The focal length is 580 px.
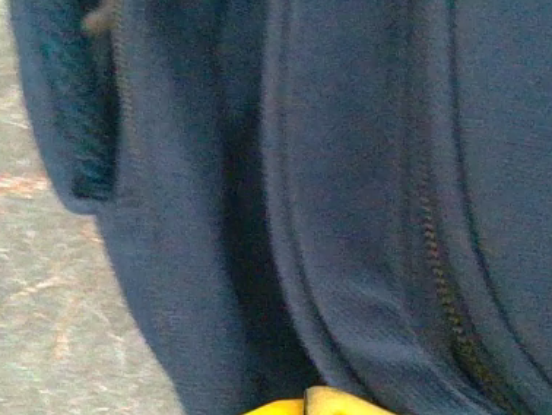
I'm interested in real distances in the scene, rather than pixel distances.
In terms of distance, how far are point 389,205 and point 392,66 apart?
3.0 cm

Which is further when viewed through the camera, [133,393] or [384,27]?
[133,393]

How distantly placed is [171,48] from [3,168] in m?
0.102

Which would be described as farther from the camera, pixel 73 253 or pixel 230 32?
pixel 73 253

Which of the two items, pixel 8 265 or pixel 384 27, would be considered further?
pixel 8 265

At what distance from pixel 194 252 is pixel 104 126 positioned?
4.4 cm

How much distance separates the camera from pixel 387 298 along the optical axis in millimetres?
113

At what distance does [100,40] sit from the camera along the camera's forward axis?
0.481ft

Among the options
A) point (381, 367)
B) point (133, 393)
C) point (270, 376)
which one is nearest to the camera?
point (381, 367)

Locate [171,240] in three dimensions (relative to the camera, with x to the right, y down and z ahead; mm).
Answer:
(-23, 7, 128)

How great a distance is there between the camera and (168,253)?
128 millimetres

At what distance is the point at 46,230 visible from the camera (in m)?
0.198

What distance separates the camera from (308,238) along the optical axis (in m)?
0.117

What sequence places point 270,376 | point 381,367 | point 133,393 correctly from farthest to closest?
1. point 133,393
2. point 270,376
3. point 381,367

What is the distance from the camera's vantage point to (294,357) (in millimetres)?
136

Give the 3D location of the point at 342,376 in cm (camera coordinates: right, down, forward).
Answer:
(1.3, 3.4, 11.5)

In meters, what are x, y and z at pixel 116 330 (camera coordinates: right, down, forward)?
(-0.052, 0.040, 0.191)

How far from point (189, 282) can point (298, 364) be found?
0.033 m

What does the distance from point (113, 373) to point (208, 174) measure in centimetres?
9.0

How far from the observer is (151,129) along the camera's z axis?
5.08 inches

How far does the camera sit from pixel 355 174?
0.119 meters

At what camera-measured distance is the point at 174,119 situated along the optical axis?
131 millimetres

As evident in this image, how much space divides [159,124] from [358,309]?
5.9 cm
